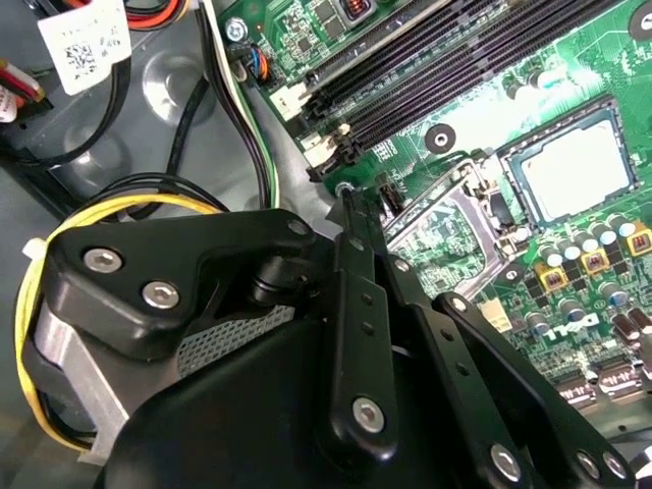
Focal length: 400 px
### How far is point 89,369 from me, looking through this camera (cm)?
6.7 centimetres

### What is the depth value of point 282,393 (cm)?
6.9 centimetres

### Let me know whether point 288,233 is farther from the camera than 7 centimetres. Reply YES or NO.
YES

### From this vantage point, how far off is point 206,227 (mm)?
94 millimetres

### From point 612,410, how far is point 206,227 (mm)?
237 millimetres

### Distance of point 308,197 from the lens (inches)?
7.2 inches

